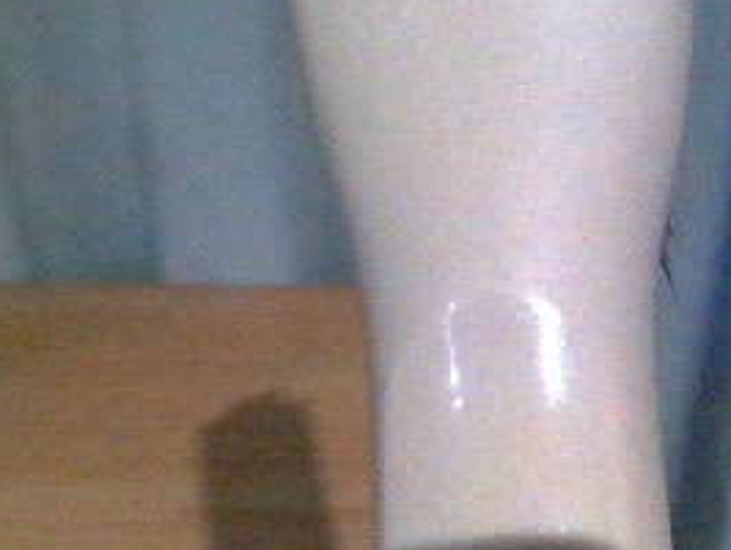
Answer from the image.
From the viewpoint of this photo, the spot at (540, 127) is 9cm away.
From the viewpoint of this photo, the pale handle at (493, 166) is 9cm away.
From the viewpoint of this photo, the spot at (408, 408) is 8cm away.
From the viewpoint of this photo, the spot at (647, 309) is 9cm away.
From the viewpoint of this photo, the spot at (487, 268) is 8cm away.
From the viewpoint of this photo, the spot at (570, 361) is 8cm away.
